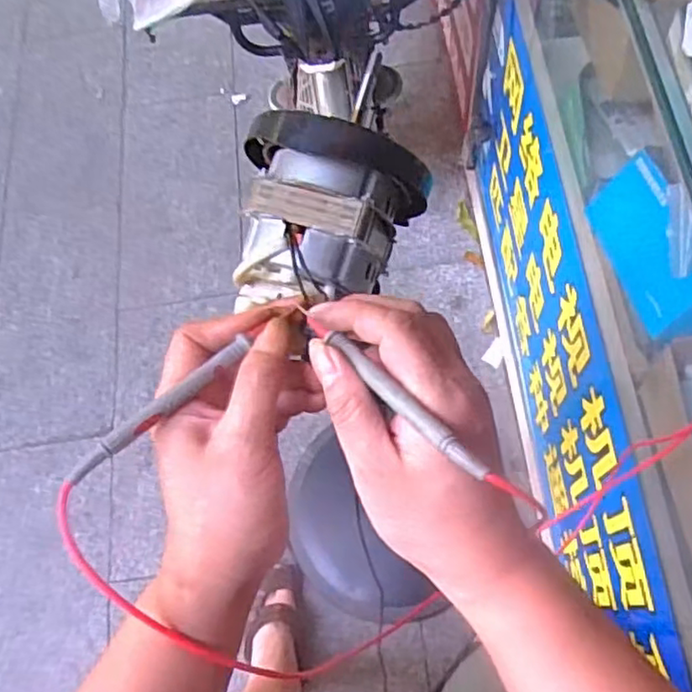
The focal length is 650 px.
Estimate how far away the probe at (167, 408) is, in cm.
32.4
